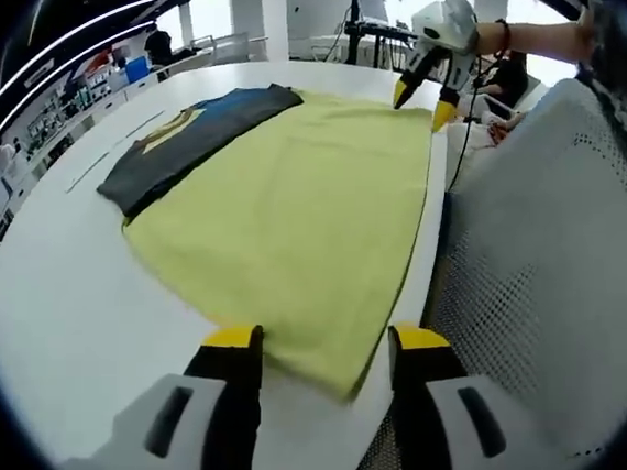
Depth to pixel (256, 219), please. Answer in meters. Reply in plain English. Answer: From where the picture was taken, pixel (256, 219) is about 0.176 m away.
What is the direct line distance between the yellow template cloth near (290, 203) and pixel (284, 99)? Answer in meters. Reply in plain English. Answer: The Euclidean distance from the yellow template cloth near (290, 203) to pixel (284, 99) measures 0.247 m.
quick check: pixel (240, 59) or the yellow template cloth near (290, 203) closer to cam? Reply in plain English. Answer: Looking at pixel (240, 59) and the yellow template cloth near (290, 203), what sits nearer the lens is the yellow template cloth near (290, 203).
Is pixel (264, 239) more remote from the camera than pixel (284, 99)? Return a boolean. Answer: false
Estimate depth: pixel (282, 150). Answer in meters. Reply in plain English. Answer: Pixel (282, 150) has a depth from the camera of 0.237 m.
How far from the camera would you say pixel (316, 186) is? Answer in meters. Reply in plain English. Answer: From the lens, pixel (316, 186) is about 0.197 m away.
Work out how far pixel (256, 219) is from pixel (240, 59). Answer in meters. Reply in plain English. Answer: A string stretched from pixel (256, 219) to pixel (240, 59) would measure 2.932 m.
